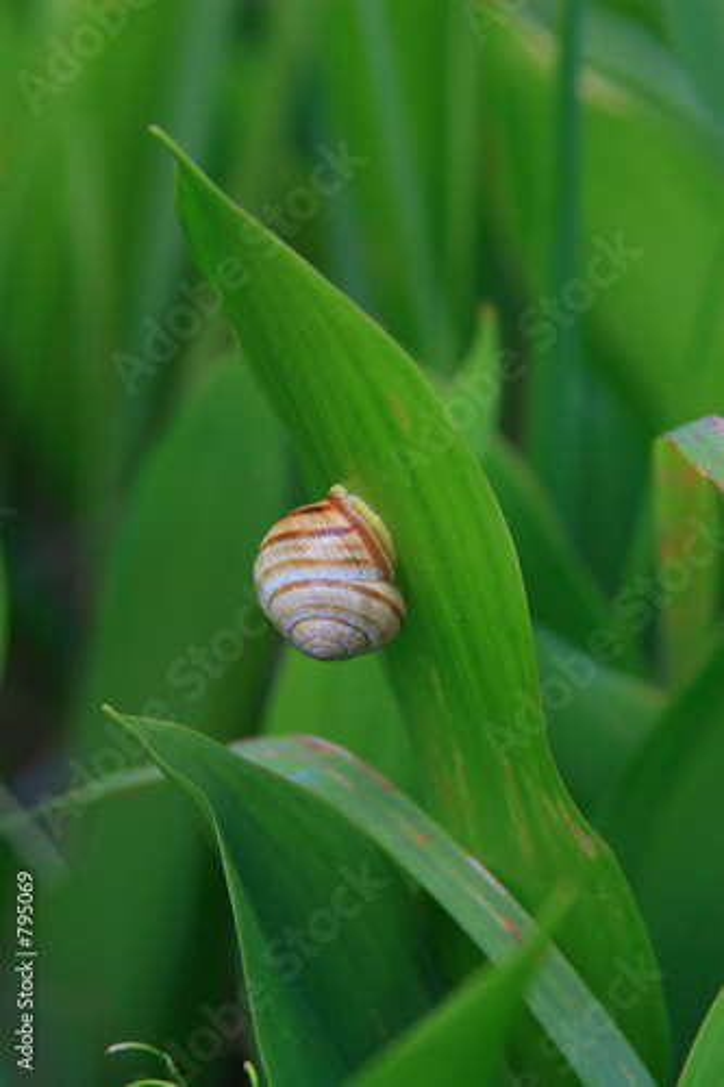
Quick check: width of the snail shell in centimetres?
2.1 cm
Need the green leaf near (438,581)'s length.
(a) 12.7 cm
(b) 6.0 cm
(a) 12.7 cm
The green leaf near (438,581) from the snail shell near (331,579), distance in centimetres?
2.4 cm
